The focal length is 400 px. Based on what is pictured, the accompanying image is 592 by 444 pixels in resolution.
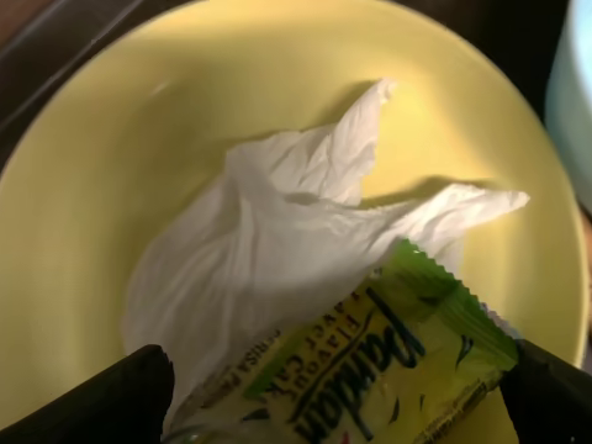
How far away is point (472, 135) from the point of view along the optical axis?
125 millimetres

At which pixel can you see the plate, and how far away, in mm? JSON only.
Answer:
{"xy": [107, 185], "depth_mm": 159}

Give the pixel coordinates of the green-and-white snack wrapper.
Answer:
[368, 361]

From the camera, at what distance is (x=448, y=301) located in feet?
0.318

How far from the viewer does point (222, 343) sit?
0.407 feet

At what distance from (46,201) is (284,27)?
0.337 ft

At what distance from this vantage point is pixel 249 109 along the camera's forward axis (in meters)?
0.154

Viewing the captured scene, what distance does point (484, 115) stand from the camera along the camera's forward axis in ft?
0.398

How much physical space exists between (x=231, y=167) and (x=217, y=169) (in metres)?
0.012

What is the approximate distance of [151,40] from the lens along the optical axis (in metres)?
0.147

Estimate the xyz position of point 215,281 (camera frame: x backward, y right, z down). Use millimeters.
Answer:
(-132, -26, 19)

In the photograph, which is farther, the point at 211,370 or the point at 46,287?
the point at 46,287

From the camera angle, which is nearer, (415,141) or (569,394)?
(569,394)

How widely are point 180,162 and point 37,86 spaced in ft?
0.241

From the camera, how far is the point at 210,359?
124 mm

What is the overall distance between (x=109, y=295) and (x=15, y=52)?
0.369 ft

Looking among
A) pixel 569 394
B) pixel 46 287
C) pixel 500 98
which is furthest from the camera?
pixel 46 287

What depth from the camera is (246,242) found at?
0.432ft

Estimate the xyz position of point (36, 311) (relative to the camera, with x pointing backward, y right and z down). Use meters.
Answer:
(-0.138, -0.085, 0.029)
